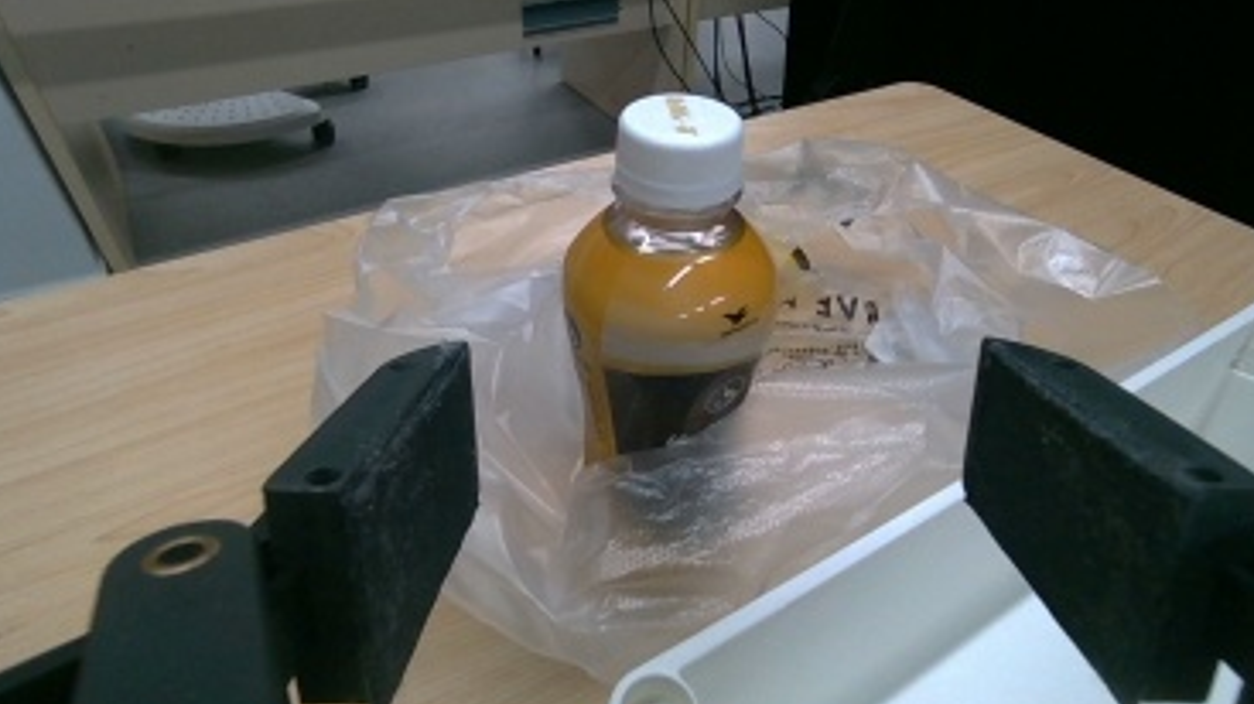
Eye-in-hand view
1. Exceeds 100 mm in width: the bottle?
no
2. Along whichever side is longest, how long is the bottle, in mm?
85
3. What's the distance to the bottle from the camera position, in mm?
179
